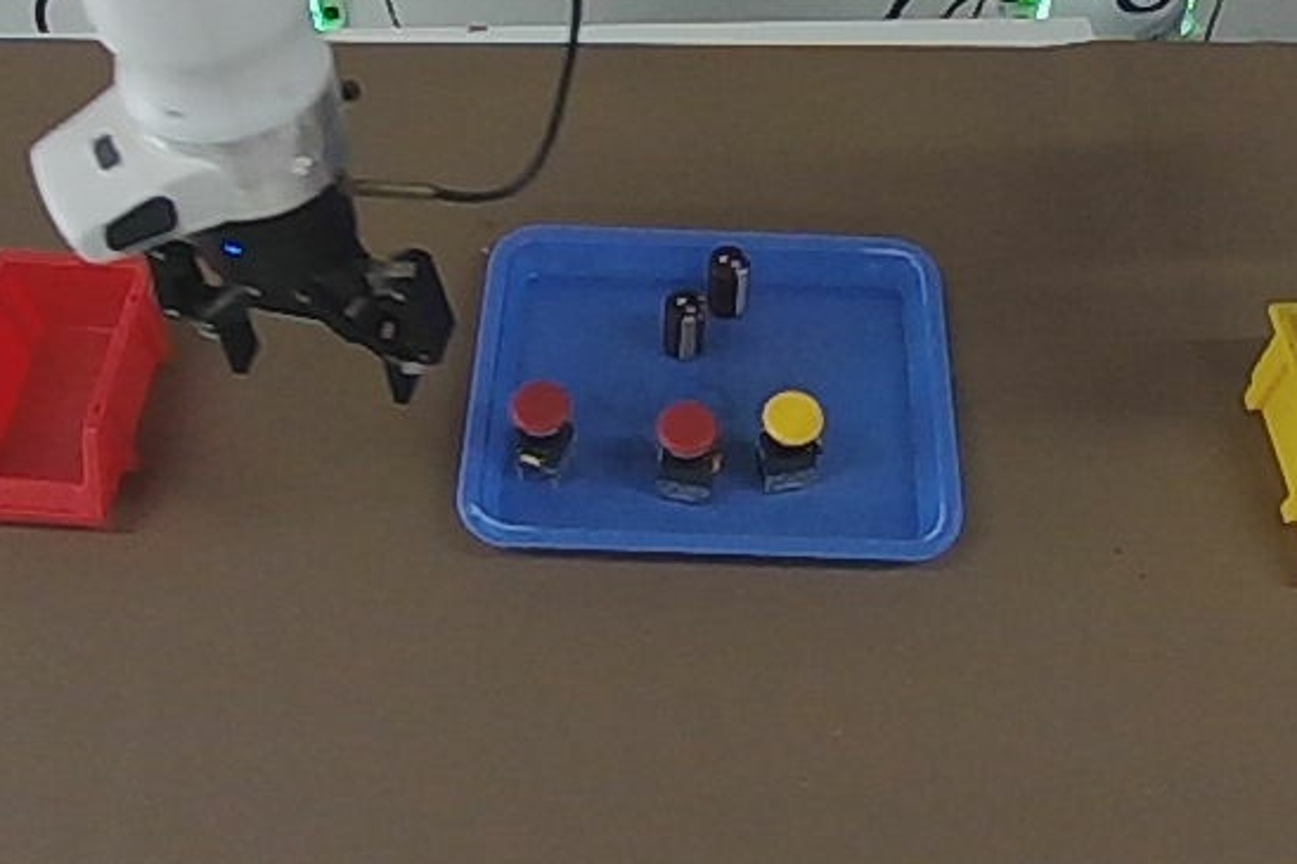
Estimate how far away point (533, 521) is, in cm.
95.8
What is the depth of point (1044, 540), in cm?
97.9
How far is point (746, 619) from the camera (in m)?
0.942
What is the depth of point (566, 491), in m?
0.991
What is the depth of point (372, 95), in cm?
120.7
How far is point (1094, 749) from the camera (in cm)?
89.7
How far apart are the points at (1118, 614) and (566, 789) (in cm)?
37.2
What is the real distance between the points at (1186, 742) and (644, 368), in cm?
43.4
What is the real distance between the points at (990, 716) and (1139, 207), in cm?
44.3
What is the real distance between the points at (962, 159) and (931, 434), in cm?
27.7
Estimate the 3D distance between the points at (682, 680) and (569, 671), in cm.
7.2
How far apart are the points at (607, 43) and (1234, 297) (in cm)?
54.8
